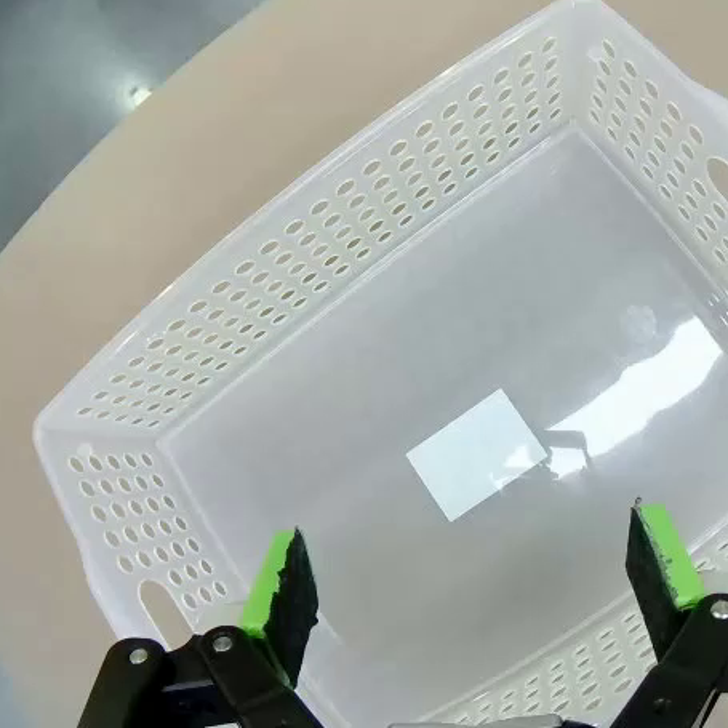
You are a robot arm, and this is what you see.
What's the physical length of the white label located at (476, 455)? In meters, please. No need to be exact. 0.05 m
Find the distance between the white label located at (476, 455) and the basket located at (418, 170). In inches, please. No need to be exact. 5 in
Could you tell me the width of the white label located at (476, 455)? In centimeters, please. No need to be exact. 3 cm
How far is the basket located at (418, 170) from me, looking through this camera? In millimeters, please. 220 mm
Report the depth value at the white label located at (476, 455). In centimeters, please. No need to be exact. 24 cm
